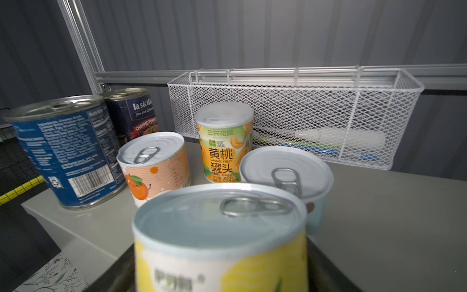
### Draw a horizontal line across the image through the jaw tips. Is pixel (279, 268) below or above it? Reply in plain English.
In the image, pixel (279, 268) is below the jaw tips.

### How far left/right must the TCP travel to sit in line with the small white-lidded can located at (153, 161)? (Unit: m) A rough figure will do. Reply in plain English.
The left/right gap between the gripper fingers and the small white-lidded can located at (153, 161) measures 0.07 metres to the left.

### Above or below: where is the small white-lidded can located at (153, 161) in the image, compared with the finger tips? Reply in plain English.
The small white-lidded can located at (153, 161) appears above the finger tips in the image.

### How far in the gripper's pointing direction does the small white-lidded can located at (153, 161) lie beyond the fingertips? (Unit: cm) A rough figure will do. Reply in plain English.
In the gripper's forward direction, the gap from the tips to the small white-lidded can located at (153, 161) measures 8 centimetres.

